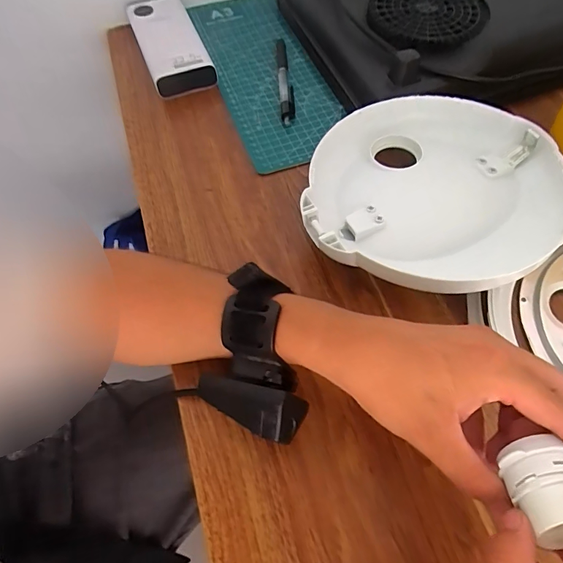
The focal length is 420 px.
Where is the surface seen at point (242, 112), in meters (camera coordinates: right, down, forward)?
(-0.040, -0.180, 0.450)

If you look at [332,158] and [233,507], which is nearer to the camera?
[233,507]

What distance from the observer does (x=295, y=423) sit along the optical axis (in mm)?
252

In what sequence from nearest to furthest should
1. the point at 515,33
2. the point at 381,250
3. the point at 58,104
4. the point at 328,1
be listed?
the point at 381,250 → the point at 515,33 → the point at 328,1 → the point at 58,104

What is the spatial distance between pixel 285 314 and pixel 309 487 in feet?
0.410

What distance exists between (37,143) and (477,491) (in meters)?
0.894

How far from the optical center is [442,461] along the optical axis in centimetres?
21.0

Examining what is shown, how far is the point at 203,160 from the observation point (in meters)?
0.425

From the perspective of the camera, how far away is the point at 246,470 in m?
0.283

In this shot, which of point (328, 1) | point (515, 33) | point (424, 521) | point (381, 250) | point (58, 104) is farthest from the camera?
point (58, 104)

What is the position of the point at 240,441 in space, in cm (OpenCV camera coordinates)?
(-2.7, 11.1, 29.1)

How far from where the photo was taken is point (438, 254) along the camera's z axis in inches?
12.79

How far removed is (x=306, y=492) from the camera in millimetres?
275

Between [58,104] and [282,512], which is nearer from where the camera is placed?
[282,512]

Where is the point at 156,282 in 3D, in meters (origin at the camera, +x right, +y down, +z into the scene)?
(-0.082, 0.001, 0.282)

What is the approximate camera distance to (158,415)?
46.9cm

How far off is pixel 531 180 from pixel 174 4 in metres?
0.458

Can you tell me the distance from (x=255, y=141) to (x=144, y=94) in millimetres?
150

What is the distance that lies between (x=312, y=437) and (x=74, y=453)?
287 mm

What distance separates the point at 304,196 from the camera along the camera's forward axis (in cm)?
32.4

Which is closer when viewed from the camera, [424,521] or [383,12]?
[424,521]

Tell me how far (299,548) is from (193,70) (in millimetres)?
449

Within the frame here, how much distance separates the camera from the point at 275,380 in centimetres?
25.8
